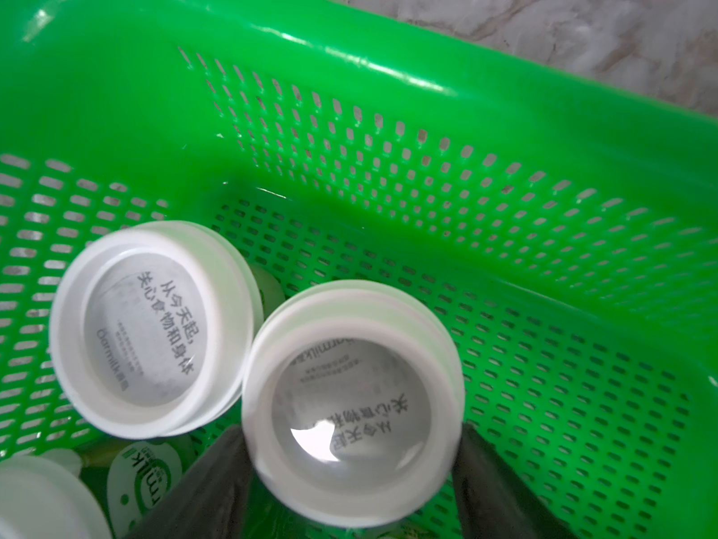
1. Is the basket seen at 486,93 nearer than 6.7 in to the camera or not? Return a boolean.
true
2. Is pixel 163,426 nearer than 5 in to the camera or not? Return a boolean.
true
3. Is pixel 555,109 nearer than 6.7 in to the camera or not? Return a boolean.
true
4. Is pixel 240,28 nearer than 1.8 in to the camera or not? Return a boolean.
false
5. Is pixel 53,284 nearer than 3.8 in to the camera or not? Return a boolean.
false
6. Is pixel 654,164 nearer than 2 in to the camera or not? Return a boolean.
false
